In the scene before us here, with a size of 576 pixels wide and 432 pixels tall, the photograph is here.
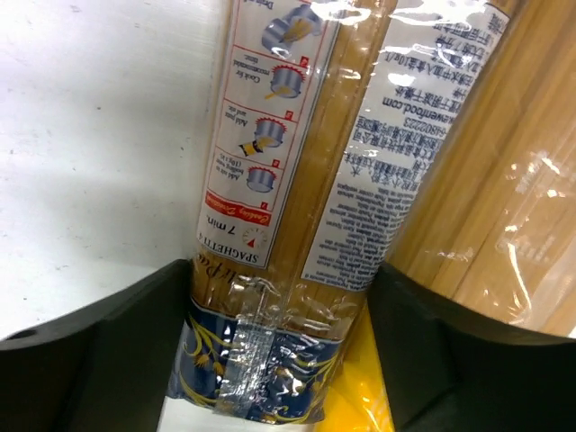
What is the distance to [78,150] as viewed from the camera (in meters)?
0.13

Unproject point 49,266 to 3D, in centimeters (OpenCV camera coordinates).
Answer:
(-10.2, 2.1, 15.0)

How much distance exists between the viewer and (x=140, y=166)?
13.0 cm

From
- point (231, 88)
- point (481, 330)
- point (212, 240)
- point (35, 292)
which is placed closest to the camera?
point (481, 330)

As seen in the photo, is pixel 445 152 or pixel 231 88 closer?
pixel 231 88

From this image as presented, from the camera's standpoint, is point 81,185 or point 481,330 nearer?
point 481,330

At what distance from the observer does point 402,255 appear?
13.4 cm

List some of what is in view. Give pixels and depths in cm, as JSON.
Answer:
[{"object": "yellow bag", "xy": [351, 406], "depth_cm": 14.8}]

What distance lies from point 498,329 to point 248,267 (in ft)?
0.24

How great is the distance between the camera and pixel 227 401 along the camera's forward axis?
0.455 ft

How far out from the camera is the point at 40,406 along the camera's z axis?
0.202 ft

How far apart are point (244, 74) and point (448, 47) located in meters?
0.05

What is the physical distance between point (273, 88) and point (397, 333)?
0.08 m

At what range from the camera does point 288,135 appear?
10.0 cm

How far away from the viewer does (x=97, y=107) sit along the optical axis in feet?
0.39

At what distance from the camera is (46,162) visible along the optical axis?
0.13m

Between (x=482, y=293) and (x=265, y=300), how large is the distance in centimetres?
7.5

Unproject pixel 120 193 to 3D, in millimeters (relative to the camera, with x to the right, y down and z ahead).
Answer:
(-64, -10, 135)
